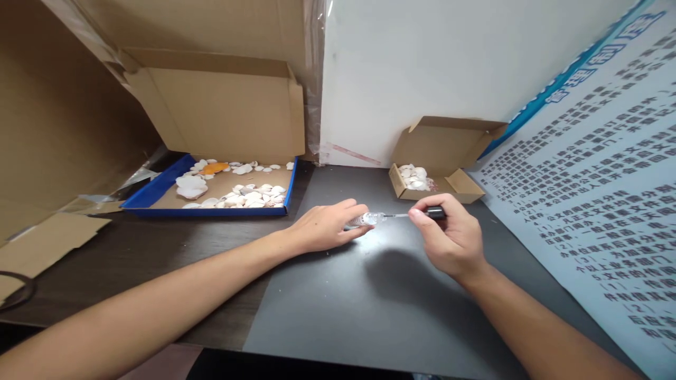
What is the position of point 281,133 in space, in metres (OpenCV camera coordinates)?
(-0.121, -0.172, 0.391)

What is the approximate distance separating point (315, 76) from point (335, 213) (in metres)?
0.312

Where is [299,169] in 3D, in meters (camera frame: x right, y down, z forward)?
(-0.090, -0.068, 0.447)

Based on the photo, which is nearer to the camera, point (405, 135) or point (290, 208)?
point (290, 208)

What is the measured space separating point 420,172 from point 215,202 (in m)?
0.418

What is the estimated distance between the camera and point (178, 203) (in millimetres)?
320

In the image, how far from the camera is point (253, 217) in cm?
31.0

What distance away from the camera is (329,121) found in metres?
0.365

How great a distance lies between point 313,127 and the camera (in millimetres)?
369

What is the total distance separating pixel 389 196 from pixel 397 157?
139mm

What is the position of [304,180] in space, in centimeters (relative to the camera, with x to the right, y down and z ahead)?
(-7.1, -2.5, 40.5)

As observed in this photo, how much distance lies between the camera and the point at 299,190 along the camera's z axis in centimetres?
37.7

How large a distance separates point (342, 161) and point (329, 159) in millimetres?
37

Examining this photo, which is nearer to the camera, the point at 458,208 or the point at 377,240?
the point at 458,208

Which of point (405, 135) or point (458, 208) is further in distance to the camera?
point (405, 135)

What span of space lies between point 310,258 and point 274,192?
0.597 ft

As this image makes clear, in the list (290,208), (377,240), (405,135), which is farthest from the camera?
(405,135)

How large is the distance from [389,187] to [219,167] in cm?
42.1

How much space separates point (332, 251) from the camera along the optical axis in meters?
0.266

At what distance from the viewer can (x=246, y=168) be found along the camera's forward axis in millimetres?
413

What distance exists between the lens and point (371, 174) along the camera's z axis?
0.450m

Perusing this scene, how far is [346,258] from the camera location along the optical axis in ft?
0.844

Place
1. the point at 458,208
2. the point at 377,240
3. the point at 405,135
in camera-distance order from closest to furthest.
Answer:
the point at 458,208
the point at 377,240
the point at 405,135
